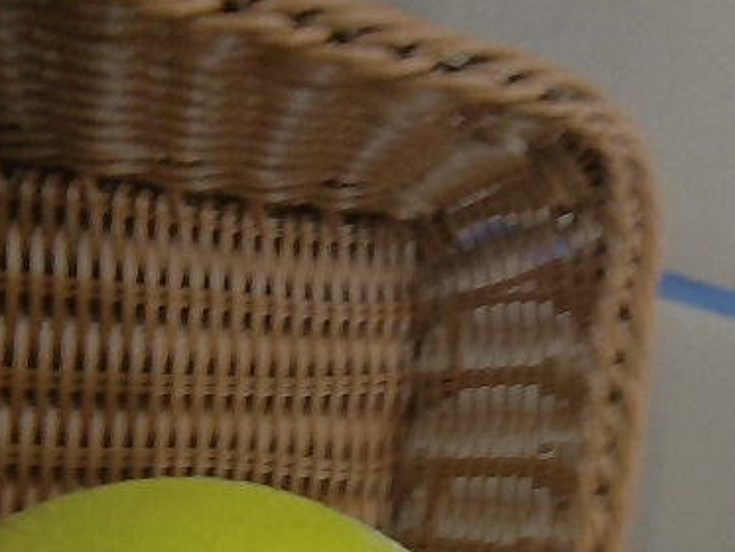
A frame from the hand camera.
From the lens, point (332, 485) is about 25 cm away.
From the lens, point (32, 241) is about 22 cm away.
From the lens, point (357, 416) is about 26 cm away.
